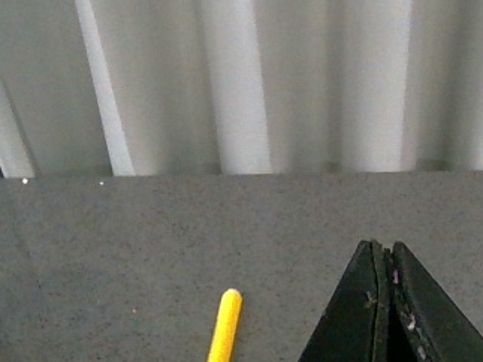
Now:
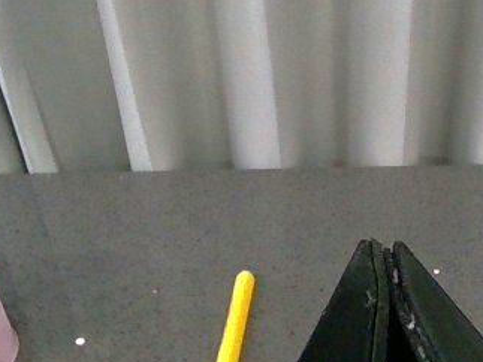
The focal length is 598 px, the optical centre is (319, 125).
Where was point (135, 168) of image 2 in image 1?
[116, 172]
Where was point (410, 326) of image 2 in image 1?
on the gripper
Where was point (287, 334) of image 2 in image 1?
[277, 360]
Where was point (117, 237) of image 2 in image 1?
[96, 249]
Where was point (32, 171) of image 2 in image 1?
[6, 175]
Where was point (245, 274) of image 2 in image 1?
[232, 292]
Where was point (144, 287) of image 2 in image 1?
[123, 306]
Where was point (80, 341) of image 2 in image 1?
out of view
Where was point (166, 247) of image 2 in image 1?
[148, 261]
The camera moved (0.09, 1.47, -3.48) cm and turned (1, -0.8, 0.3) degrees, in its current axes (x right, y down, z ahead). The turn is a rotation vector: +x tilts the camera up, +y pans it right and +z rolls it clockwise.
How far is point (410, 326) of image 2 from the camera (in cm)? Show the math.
Match in image 1: it moves with the camera, so can't triangulate
Depth by eye ≈ 7.8 cm
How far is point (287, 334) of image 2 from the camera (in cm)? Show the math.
Match in image 1: (277, 360)
Lens distortion: small
With the camera's turn undone = (277, 360) rotated by (-1, 0.8, -0.3) degrees = (286, 372)
Disparity in y = 372 − 334 = 38 px
Pixels from centre = 372 − 125 = 247 px
Depth = (focal length × move down − pixels from centre × move ahead) ÷ disparity = (598 × 1.47 − 247 × (-3.48)) ÷ 38 = (879.06 − (-859.56)) ÷ 38 = 1738.62 ÷ 38 = 45.8 cm
